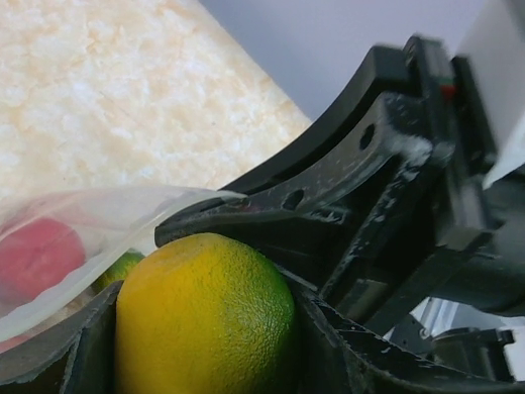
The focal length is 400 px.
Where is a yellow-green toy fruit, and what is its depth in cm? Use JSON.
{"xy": [205, 349], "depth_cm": 10.2}
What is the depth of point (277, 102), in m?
0.61
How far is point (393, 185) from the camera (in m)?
0.11
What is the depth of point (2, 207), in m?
0.37
